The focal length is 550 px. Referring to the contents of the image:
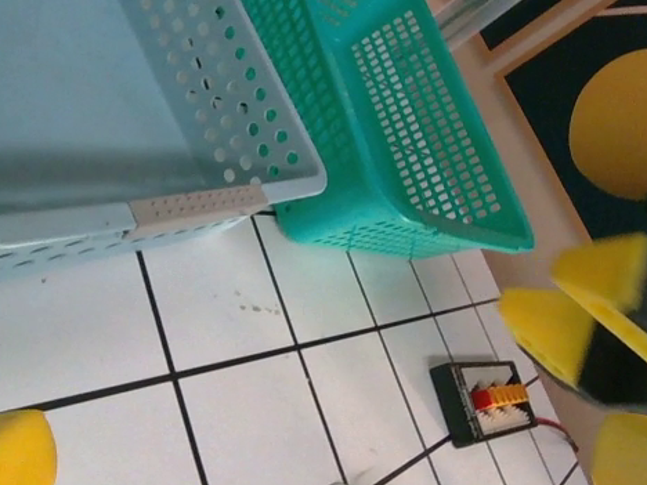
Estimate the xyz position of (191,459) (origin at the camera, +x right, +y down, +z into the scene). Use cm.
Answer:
(-6.5, 10.7, 26.7)

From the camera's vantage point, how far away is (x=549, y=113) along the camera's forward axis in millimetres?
712

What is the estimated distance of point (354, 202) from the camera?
0.337 m

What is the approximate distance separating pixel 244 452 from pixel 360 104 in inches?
16.24

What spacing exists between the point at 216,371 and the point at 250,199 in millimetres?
106

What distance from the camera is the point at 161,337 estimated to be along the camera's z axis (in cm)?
28.5

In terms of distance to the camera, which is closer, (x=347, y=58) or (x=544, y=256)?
(x=347, y=58)

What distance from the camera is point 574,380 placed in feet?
1.023

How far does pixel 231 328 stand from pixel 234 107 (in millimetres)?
136

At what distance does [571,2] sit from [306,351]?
0.599 meters

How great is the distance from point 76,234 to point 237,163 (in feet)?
0.570

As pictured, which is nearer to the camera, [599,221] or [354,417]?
[354,417]

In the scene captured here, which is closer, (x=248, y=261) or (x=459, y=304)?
(x=248, y=261)

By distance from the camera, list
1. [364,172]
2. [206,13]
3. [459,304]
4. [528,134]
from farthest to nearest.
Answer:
[528,134] > [459,304] > [206,13] > [364,172]

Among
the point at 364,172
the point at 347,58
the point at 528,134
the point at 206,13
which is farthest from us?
the point at 528,134

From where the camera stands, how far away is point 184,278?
0.315 meters

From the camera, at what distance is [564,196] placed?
0.699 metres

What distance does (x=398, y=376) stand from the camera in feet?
1.414

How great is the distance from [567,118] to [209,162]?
52.7 cm

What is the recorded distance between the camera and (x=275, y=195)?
273mm

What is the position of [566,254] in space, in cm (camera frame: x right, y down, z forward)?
(10.9, 0.6, 24.7)

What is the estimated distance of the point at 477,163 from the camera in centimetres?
53.2

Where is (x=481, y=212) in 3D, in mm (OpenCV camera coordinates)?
(150, -29, 522)
